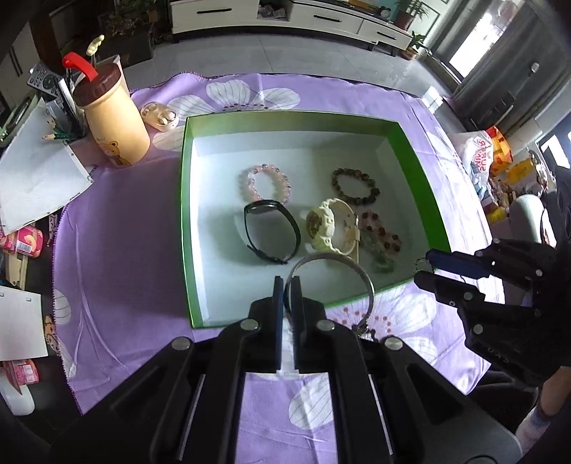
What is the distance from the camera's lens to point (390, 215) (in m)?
0.285

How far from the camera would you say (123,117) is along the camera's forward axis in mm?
182

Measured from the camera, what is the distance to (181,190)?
0.562 ft

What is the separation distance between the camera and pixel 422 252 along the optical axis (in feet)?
0.829

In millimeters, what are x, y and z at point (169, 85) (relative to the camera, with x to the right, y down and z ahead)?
(-205, -248, 288)

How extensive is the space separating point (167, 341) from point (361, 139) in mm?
360

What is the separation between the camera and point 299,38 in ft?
4.110

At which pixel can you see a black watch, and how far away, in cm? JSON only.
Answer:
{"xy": [273, 232], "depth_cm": 24.8}

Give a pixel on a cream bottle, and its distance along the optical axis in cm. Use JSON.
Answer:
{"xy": [111, 121], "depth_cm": 17.0}

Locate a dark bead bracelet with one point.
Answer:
(355,186)

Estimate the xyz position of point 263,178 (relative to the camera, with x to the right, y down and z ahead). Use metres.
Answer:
(-0.027, -0.059, 0.269)

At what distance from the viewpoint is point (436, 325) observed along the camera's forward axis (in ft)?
0.813

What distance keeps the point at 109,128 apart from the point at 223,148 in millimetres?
154

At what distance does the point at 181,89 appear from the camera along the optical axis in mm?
300

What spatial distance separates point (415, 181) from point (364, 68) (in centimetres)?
158.0

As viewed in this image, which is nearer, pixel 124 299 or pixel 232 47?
pixel 124 299

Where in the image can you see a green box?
(186, 214)

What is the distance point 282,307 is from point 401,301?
0.752 ft

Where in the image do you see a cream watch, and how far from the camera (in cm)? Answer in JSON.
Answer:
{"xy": [330, 227], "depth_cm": 21.9}

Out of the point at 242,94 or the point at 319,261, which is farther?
the point at 242,94

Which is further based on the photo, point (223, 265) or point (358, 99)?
point (358, 99)

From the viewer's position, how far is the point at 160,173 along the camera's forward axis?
247mm

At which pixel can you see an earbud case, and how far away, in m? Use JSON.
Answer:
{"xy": [160, 116], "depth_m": 0.259}
